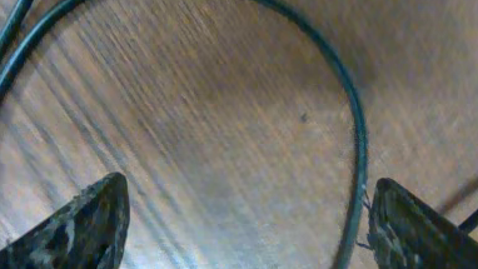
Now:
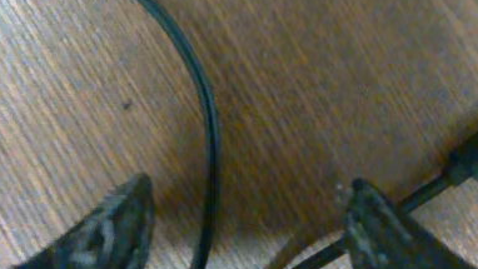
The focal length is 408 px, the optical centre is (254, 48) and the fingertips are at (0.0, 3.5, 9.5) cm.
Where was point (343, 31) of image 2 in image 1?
[469, 53]
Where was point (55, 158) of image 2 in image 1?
[248, 162]
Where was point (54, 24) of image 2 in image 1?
[243, 51]
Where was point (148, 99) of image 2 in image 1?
[321, 113]
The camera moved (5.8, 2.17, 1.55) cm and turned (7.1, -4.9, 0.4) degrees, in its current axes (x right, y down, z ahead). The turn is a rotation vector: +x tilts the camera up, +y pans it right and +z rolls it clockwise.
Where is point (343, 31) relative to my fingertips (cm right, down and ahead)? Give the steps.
In image 1: (469, 53)
Lens distortion: small
Without the rotation = (469, 53) rotated by (-7.1, 4.9, -0.4) degrees = (518, 104)
Parallax in x = 518 - 343 = 175 px
Pixels from centre = 518 - 254 = 264 px
Depth = (focal length · move right - pixels from centre · move ahead) / parallax = (408 · 5.8 - 264 · 1.55) / 175 = (2366.4 - 409.2) / 175 = 1957.2 / 175 = 11.2 cm
Right of the camera = (x - centre x) · depth / focal length = (343 - 254) · 11.2 / 408 = 2.4 cm
Down from the camera = (y - centre y) · depth / focal length = (31 - 48) · 11.2 / 408 = -0.5 cm
From the fingertips = (right, down, depth) - fingertips = (2.4, -0.5, 11.2) - (0.0, 3.5, 9.5) = (2.4, -4.0, 1.7) cm
Between the fingers? no
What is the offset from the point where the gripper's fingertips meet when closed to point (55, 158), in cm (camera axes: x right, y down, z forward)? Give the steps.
In image 1: (248, 162)
Lens distortion: small
Without the rotation = (248, 162) rotated by (-7.1, 4.9, -0.4) degrees = (285, 219)
Parallax in x = 285 - 55 = 230 px
Pixels from centre = 285 - 254 = 31 px
Depth = (focal length · move right - pixels from centre · move ahead) / parallax = (408 · 5.8 - 31 · 1.55) / 230 = (2366.4 - 48.05) / 230 = 2318.35 / 230 = 10.1 cm
Right of the camera = (x - centre x) · depth / focal length = (55 - 254) · 10.1 / 408 = -4.9 cm
Down from the camera = (y - centre y) · depth / focal length = (158 - 48) · 10.1 / 408 = 2.7 cm
From the fingertips = (right, down, depth) - fingertips = (-4.9, 2.7, 10.1) - (0.0, 3.5, 9.5) = (-4.9, -0.8, 0.6) cm
Between the fingers? maybe
